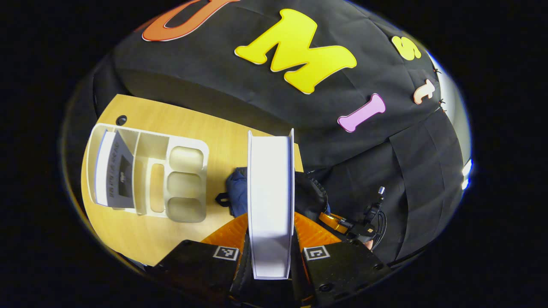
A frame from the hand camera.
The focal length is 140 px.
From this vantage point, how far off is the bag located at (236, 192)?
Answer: Roughly 46.0 cm.
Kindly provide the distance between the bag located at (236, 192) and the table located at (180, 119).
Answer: Roughly 41.2 cm.
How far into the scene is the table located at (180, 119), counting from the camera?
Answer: Roughly 45.2 cm.
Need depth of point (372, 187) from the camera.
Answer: Roughly 75.5 cm.
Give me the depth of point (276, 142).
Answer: Roughly 11.1 cm.
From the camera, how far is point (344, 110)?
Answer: Roughly 52.8 cm.
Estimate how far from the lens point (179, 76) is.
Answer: Roughly 28.6 cm.
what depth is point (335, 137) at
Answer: Roughly 72.7 cm.
